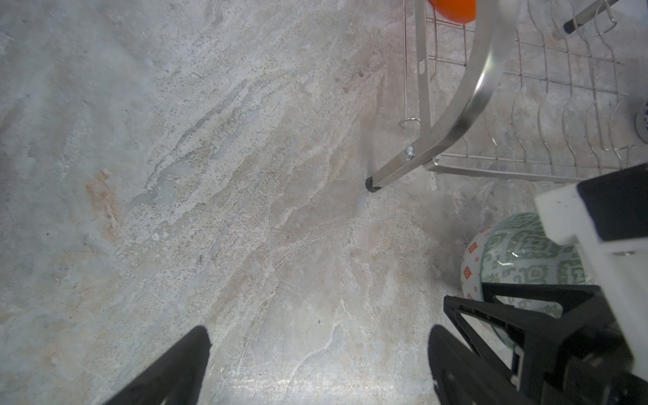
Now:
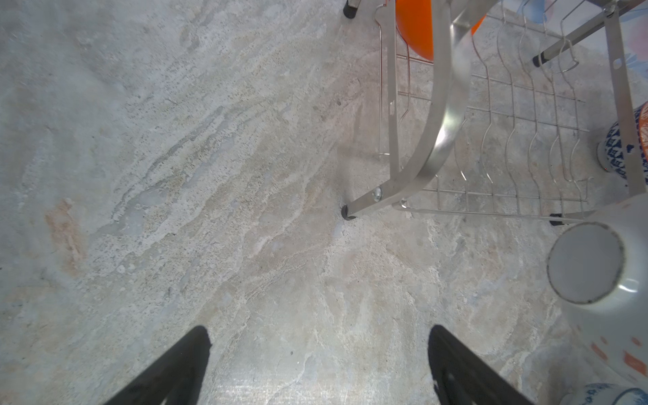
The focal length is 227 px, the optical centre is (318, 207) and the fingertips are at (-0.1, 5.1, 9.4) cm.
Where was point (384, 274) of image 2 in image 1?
[410, 246]
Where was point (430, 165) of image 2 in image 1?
[466, 116]
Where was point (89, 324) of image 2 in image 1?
[128, 288]
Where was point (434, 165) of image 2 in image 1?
[470, 116]
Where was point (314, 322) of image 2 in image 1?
[341, 292]
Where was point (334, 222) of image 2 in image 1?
[359, 194]
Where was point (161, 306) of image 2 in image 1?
[193, 273]
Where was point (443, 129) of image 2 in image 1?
[484, 74]
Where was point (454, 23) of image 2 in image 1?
out of view
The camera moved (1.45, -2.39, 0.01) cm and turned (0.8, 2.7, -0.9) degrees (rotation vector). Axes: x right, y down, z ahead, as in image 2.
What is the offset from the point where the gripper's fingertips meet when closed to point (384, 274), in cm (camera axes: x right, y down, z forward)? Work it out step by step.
Match in image 1: (410, 246)
Lens distortion: small, but non-square pixels can throw off triangulation
Depth by eye: about 24.7 cm
Right of the camera: about 7.1 cm
Down from the camera: about 6.8 cm
From the fingertips = (right, down, depth) - fingertips = (7.1, 6.8, 24.7) - (-0.1, 5.1, 9.4) = (7.2, 1.7, 15.3) cm
If I closed now, would that point be between the fingertips? no
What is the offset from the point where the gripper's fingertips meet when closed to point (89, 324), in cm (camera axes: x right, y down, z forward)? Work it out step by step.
Match in image 1: (128, 288)
Lens distortion: small
With the camera's turn undone = (128, 288) rotated by (-0.8, -2.7, 0.9) degrees = (107, 292)
Disparity in y = 292 - 324 = -32 px
Pixels from centre = 292 - 207 = 85 px
Depth = (focal length * move down - pixels from centre * move ahead) / disparity = (227 * (-2.39) - 85 * 0.01) / (-32) = (-542.53 - 0.85) / (-32) = -543.38 / (-32) = 17.0 cm
Right of the camera: about -17.2 cm
Down from the camera: about 8.2 cm
From the fingertips = (right, down, depth) - fingertips = (-17.2, 8.2, 17.0) - (-0.1, 5.1, 9.4) = (-17.1, 3.1, 7.6) cm
If I closed now, would that point be between the fingertips? no
